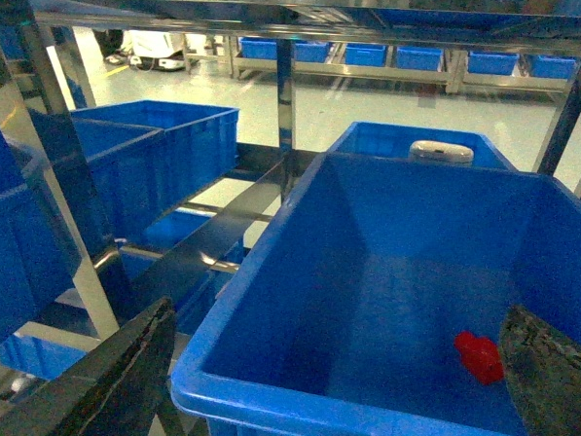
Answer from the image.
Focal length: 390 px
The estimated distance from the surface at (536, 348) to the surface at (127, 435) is 9.0 cm.
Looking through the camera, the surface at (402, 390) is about 42.2 cm away.
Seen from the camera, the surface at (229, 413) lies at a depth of 20.3 cm.
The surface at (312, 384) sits 42.7 cm from the camera.
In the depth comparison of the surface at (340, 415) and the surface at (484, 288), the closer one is the surface at (340, 415).
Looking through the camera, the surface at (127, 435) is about 8.0 cm away.
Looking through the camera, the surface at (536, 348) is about 8.4 cm away.
